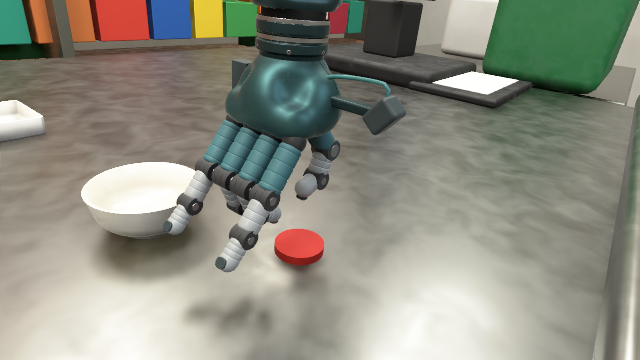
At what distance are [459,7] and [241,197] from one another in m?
2.480

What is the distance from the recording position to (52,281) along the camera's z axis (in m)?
0.335

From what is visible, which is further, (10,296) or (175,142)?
(175,142)

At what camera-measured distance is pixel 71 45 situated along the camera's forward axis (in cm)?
201.1

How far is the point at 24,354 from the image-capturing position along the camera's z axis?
0.270 meters

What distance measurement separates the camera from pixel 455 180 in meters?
0.600

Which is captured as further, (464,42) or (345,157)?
(464,42)

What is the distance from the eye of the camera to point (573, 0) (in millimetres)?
1250

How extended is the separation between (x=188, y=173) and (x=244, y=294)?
0.175 m

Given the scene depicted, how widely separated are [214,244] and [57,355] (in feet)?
0.526

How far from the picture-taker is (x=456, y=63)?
1356 millimetres

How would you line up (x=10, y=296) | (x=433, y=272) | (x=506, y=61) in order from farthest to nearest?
(x=506, y=61) > (x=433, y=272) > (x=10, y=296)

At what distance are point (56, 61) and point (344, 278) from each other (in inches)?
45.70

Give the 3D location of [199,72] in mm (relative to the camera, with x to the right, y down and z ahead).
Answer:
(-357, -318, 1143)

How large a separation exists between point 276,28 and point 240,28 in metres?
2.901

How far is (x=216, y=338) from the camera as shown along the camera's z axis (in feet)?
0.971

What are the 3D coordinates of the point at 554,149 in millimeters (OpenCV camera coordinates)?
(474, -62, 780)

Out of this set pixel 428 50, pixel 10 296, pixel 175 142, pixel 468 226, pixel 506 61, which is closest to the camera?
pixel 10 296

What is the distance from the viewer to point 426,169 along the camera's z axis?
0.630 meters

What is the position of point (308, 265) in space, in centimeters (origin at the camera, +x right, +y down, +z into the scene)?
(-1.1, 8.5, 38.4)

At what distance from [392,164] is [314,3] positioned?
386 mm

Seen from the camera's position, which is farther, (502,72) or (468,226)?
(502,72)

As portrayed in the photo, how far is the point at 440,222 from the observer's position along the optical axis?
481 millimetres
